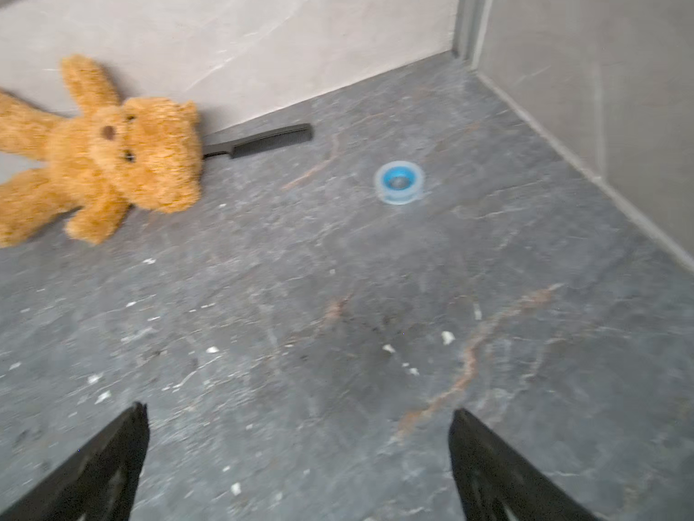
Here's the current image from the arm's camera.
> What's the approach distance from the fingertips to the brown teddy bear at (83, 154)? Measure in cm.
33.6 centimetres
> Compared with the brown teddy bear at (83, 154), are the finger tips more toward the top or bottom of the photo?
bottom
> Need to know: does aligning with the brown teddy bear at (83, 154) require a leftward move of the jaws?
yes
